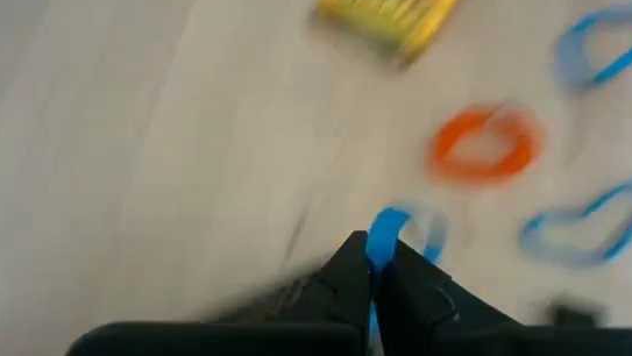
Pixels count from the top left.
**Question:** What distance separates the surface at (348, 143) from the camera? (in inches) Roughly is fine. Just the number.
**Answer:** 8

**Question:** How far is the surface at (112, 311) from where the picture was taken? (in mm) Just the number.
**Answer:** 195

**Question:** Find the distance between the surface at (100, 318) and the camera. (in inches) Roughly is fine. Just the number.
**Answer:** 8

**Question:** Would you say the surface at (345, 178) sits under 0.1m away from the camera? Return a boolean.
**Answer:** False

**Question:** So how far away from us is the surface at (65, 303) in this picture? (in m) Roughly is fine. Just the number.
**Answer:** 0.20

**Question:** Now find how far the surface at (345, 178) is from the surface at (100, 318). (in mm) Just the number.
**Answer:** 145

